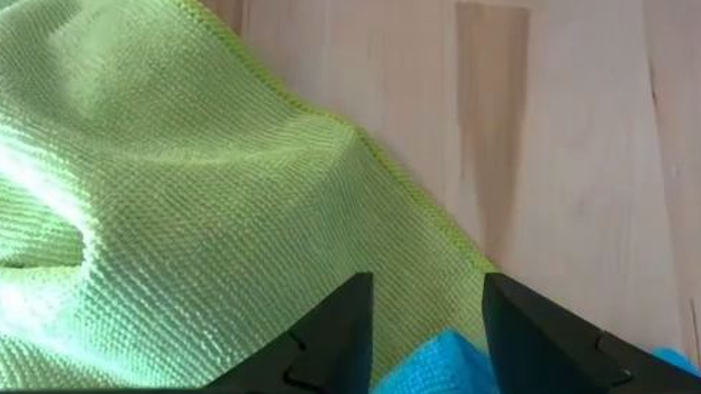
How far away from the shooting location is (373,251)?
0.501 ft

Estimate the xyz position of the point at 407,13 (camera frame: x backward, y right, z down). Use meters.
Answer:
(-0.186, 0.023, -0.073)

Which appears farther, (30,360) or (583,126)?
(583,126)

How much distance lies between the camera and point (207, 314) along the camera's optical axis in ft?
0.402

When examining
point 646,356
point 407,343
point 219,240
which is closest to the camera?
point 646,356

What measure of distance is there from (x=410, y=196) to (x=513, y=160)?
44mm

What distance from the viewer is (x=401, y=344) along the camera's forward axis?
147mm

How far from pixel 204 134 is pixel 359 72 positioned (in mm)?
61

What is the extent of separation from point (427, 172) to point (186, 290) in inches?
3.59

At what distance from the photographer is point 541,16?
0.187 m

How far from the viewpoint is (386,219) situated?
6.20 inches

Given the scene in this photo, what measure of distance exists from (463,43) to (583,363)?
149mm

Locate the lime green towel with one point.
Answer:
(147,199)

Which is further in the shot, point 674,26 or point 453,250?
point 674,26

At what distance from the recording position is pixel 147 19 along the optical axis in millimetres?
161

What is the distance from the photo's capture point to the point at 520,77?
0.590 ft

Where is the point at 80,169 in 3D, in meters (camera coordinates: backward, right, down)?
(-0.128, -0.070, -0.007)

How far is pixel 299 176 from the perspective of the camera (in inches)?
5.68
